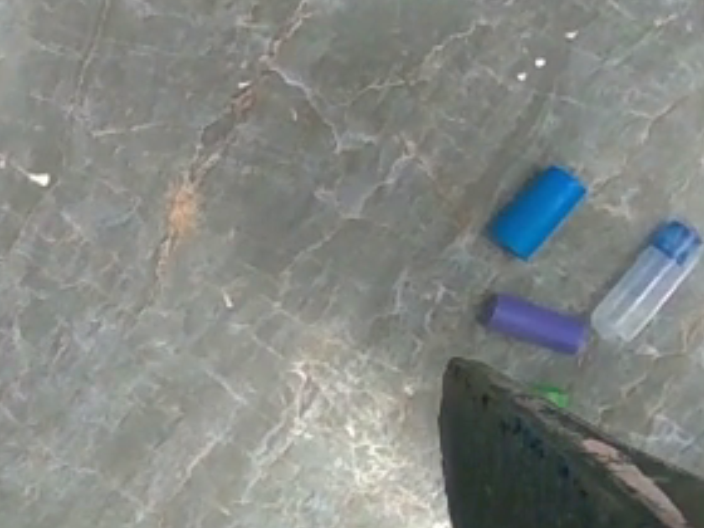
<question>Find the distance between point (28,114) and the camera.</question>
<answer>0.403m</answer>
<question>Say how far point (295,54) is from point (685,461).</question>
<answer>0.192m</answer>
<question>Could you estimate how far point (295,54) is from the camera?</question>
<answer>0.396m</answer>
